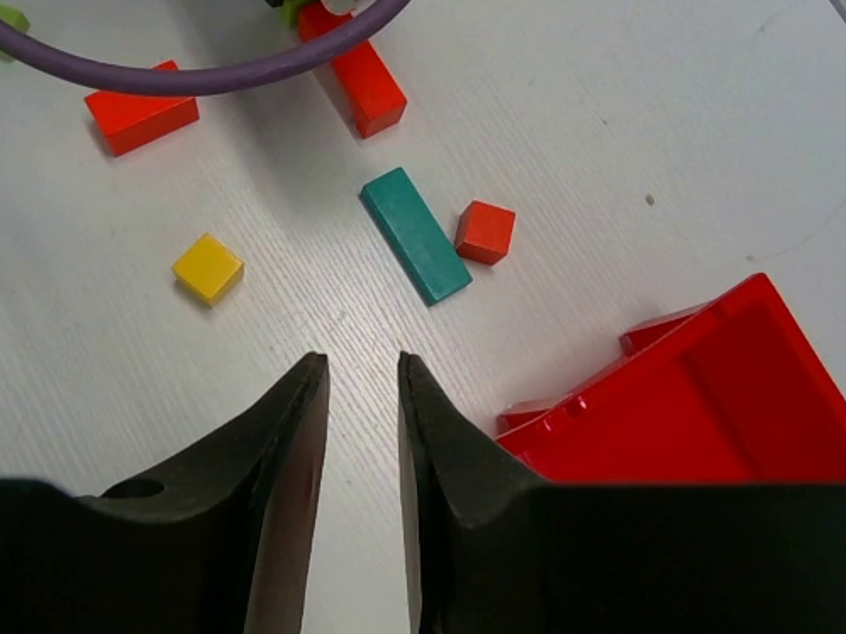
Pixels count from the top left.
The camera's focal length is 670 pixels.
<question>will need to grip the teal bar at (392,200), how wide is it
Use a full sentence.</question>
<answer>From the image, the width of the teal bar at (392,200) is estimated at 2.8 centimeters.</answer>
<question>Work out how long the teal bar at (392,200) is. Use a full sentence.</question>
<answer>Lengthwise, the teal bar at (392,200) comes in at around 7.4 centimeters.</answer>
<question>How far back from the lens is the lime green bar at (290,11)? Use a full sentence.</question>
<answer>The depth at the lime green bar at (290,11) is 37.0 centimeters.</answer>
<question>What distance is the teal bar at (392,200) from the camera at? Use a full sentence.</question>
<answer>The z-distance from the camera to the teal bar at (392,200) is 36.2 centimeters.</answer>
